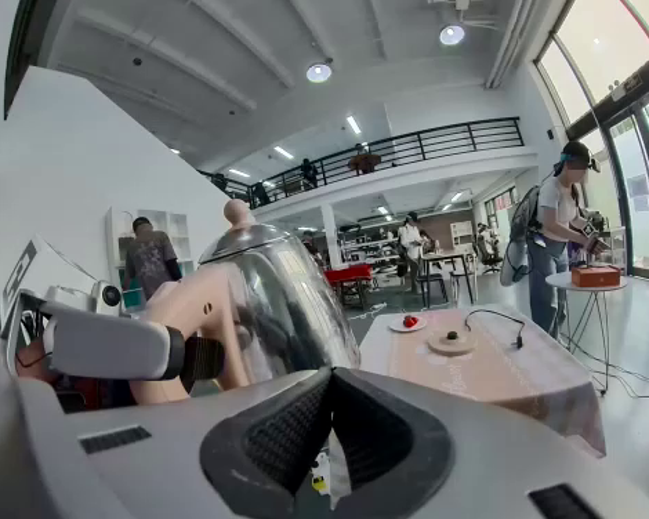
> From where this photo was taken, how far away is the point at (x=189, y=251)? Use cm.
248.8
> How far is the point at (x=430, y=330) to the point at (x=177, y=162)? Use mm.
3407
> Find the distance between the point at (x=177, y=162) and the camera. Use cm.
243.4
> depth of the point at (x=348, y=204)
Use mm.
5370
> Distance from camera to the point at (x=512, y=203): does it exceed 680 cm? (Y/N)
N.
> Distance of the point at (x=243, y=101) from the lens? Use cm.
431.1
